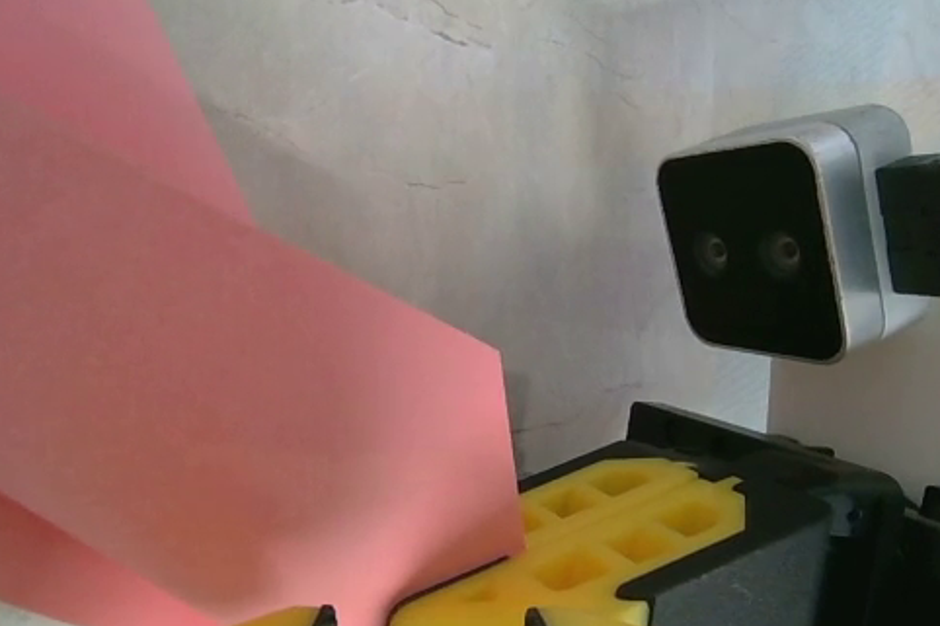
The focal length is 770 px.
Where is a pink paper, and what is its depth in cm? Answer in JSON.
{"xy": [254, 428], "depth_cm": 10.4}
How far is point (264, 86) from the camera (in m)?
0.112
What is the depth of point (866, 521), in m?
0.131
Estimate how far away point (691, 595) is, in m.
0.109
